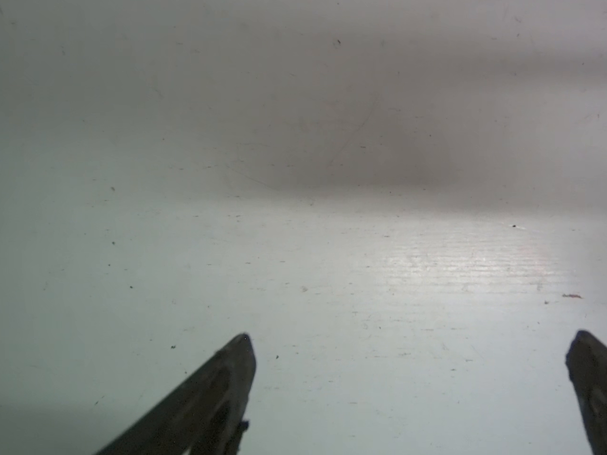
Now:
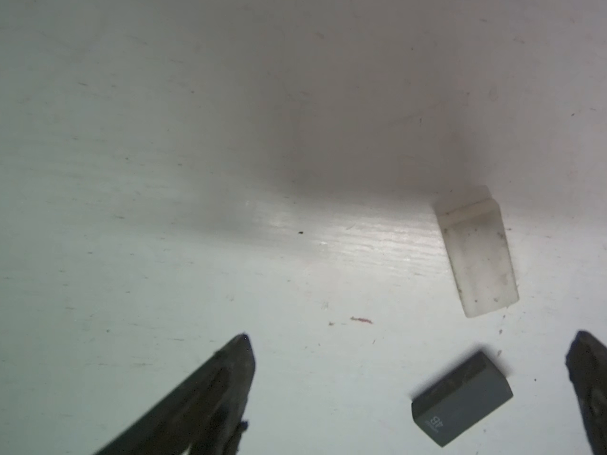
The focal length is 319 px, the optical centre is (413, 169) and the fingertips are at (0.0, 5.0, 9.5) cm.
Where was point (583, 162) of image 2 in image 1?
out of view
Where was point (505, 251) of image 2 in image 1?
out of view
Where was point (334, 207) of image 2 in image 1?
[536, 201]
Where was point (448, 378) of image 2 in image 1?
out of view
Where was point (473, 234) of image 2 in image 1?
out of view
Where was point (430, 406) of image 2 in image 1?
out of view
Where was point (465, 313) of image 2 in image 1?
out of view
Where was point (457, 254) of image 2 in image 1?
out of view
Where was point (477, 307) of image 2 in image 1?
out of view
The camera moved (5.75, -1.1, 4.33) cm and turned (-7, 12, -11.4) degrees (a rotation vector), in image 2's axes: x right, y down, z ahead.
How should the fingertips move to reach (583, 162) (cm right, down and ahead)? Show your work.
Match in image 1: out of view, so can't triangulate
Estimated depth ≈ 13.2 cm
Right of the camera = (x - centre x) × depth / focal length = (583 - 413) × 13.2 / 319 = 7.0 cm
Down from the camera = (y - centre y) × depth / focal length = (162 - 169) × 13.2 / 319 = -0.3 cm
From the fingertips = (right, down, depth) - fingertips = (7.0, -0.3, 13.2) - (0.0, 5.0, 9.5) = (7.0, -5.3, 3.7) cm
Between the fingers? no
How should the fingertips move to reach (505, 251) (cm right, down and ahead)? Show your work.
Match in image 1: out of view, so can't triangulate
Estimated depth ≈ 13.0 cm
Right of the camera ≈ 3.8 cm
Down from the camera ≈ 3.1 cm
From the fingertips = (right, down, depth) - fingertips = (3.8, 3.1, 13.0) - (0.0, 5.0, 9.5) = (3.8, -1.9, 3.5) cm
Between the fingers? no
